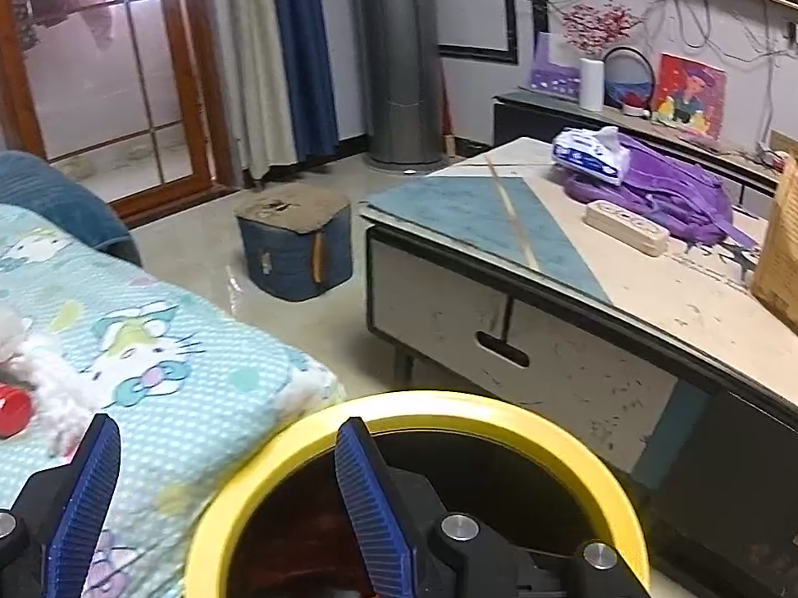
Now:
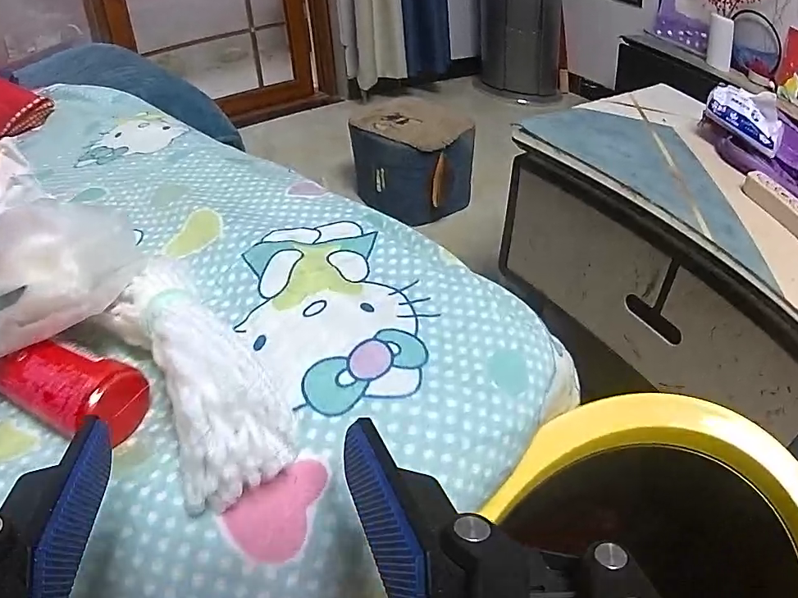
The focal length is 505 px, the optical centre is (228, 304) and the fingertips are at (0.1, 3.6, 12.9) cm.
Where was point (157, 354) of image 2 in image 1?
[33, 382]
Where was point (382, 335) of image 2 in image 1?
[162, 363]
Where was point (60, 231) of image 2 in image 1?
out of view
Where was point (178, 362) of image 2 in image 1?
[40, 379]
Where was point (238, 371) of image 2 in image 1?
[78, 389]
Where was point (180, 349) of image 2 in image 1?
[42, 373]
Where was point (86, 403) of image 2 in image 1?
out of view
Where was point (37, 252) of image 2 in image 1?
out of view
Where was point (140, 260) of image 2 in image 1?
[27, 332]
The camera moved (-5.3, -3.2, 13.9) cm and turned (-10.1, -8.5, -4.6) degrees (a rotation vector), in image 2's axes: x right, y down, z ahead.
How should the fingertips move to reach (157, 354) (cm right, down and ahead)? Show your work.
In image 1: (33, 382)
Lens distortion: small
Without the rotation = (33, 382) rotated by (10.1, 8.5, 4.6) degrees = (115, 279)
Disparity in y = 279 - 354 = -75 px
Pixels from centre = 279 - 304 = -25 px
Depth = (focal length × move down - pixels from centre × move ahead) / disparity = (505 × (-3.2) - (-25) × 13.9) / (-75) = (-1616 - (-347.5)) / (-75) = -1268.5 / (-75) = 16.9 cm
Right of the camera = (x - centre x) × depth / focal length = (157 - 228) × 16.9 / 505 = -2.4 cm
Down from the camera = (y - centre y) × depth / focal length = (354 - 304) × 16.9 / 505 = 1.7 cm
From the fingertips = (right, down, depth) - fingertips = (-2.4, 1.7, 16.9) - (0.1, 3.6, 12.9) = (-2.5, -1.9, 4.0) cm
Is that point where the fingertips would close? no
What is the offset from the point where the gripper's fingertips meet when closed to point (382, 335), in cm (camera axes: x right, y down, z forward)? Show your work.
In image 1: (162, 363)
Lens distortion: small
Without the rotation = (162, 363) rotated by (10.1, 8.5, 4.6) degrees = (237, 271)
Disparity in x = 237 - 382 = -145 px
Pixels from centre = 237 - 228 = 9 px
Depth = (focal length × move right - pixels from centre × move ahead) / disparity = (505 × (-5.3) - 9 × 13.9) / (-145) = (-2676.5 - 125.1) / (-145) = -2801.6 / (-145) = 19.3 cm
Right of the camera ≈ 6.1 cm
Down from the camera ≈ 1.2 cm
From the fingertips = (right, down, depth) - fingertips = (6.1, 1.2, 19.3) - (0.1, 3.6, 12.9) = (6.0, -2.4, 6.4) cm
Is that point where the fingertips would close? no
